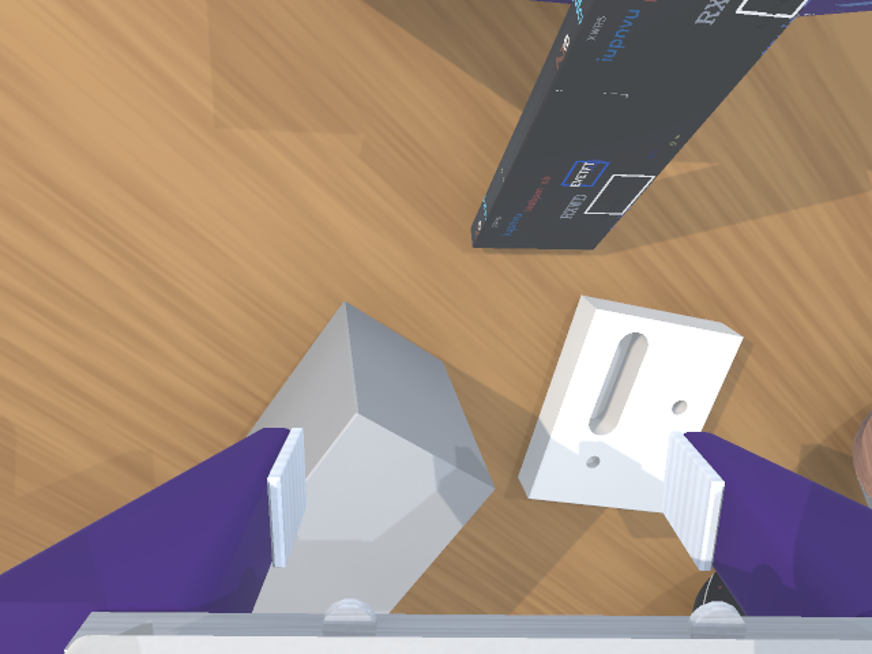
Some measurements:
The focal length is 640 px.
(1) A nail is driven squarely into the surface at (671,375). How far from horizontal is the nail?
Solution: roughly 90°
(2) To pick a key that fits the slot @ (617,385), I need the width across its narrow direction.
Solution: roughly 1.2 cm
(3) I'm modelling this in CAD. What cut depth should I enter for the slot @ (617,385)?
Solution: roughly 1.2 cm
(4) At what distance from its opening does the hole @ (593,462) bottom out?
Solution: roughly 0.3 cm
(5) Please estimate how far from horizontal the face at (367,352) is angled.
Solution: roughly 90°
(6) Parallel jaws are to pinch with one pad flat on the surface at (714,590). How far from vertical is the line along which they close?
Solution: roughly 56°
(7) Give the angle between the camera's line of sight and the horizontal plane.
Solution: roughly 65°
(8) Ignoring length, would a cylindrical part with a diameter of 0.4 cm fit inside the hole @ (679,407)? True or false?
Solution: true
